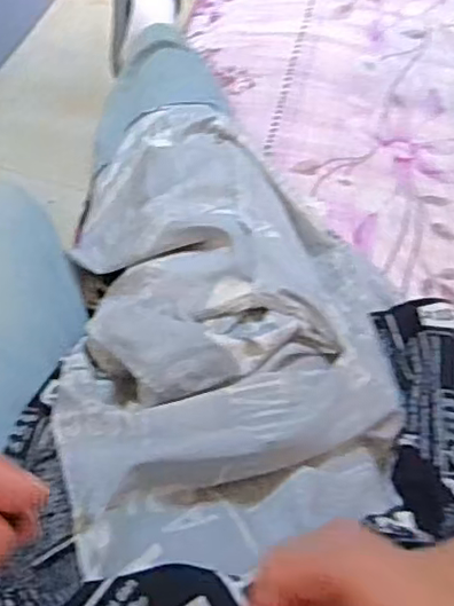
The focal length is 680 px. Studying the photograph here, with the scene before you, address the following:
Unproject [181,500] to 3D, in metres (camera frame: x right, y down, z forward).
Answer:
(-0.031, 0.122, 0.447)

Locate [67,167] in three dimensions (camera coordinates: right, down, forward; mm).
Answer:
(-334, -284, 1361)

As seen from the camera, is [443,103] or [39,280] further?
[443,103]

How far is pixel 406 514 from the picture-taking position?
52.5 centimetres

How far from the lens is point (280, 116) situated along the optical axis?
2.928ft

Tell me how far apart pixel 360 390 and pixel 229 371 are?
0.323 ft

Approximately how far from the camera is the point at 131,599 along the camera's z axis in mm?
308

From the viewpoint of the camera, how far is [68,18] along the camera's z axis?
1.61 metres

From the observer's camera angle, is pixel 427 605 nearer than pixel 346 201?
Yes

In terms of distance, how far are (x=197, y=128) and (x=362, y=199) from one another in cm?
22.2

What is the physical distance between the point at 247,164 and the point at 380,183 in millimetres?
221

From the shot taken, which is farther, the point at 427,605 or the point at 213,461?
the point at 213,461

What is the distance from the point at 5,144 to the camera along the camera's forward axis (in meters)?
1.38

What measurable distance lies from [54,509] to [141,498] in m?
0.05

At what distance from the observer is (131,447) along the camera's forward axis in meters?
0.46

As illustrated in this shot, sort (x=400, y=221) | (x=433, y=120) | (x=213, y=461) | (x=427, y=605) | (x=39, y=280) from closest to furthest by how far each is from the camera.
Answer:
(x=427, y=605), (x=213, y=461), (x=39, y=280), (x=400, y=221), (x=433, y=120)

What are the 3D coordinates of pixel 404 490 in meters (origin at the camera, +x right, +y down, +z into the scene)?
(0.138, 0.147, 0.592)

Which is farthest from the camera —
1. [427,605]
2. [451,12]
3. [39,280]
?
[451,12]

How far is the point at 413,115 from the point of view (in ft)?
3.00

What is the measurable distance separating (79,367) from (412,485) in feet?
0.93

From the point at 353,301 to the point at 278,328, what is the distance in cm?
21.5

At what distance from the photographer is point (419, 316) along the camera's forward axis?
707 mm

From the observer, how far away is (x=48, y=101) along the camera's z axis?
4.805ft
